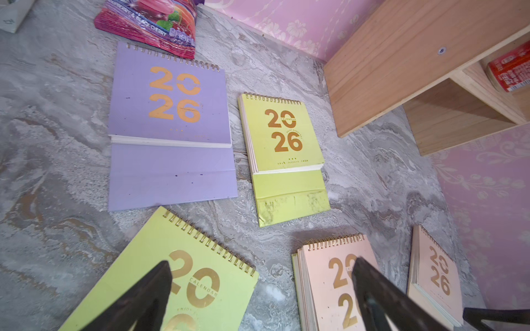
Operator: From the camera's view, if a tape measure were pulled out from the gripper to reach the lilac calendar located at x=168, y=102, which way would it extend, left or right?
Robot: Left
Operator: If this photo were flipped horizontally, would the yellow-green calendar located at x=214, y=279 appear on the right or left side of the gripper?
Robot: Right
Operator: When listing objects in order starting from the image's right edge, does the yellow-green calendar located at x=214, y=279 come before or after the gripper?
Robot: After
